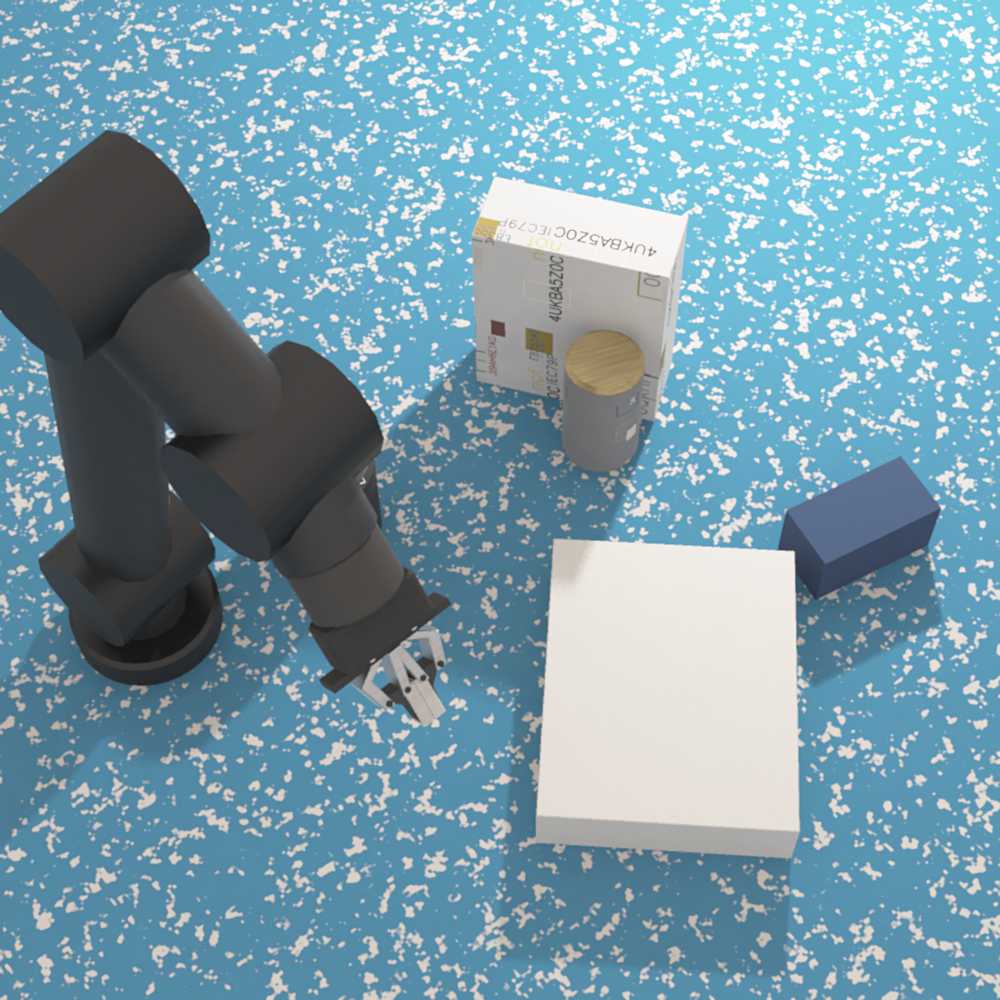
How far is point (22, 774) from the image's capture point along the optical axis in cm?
146.4

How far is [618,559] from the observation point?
1.50m

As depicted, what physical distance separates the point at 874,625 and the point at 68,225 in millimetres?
790

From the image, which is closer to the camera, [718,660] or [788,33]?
[718,660]

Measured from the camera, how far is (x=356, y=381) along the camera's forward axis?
1.67m

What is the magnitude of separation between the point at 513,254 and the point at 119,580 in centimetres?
40.6

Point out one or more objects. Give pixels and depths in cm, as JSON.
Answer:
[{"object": "box", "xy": [670, 700], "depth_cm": 143.4}]

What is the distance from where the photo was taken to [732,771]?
55.19 inches

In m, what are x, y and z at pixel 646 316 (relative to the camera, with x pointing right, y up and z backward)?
(0.119, 0.149, -1.519)

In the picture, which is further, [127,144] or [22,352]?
[22,352]

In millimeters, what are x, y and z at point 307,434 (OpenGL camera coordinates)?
(-113, 38, -1094)

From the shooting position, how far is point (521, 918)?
1397mm

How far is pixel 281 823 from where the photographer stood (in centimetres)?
144.0

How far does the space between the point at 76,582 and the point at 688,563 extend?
480 millimetres

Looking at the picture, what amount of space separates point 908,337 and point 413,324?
44.8cm

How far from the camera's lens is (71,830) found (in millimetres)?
1439

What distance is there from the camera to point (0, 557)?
1571 millimetres

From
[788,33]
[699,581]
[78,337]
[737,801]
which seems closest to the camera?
[78,337]
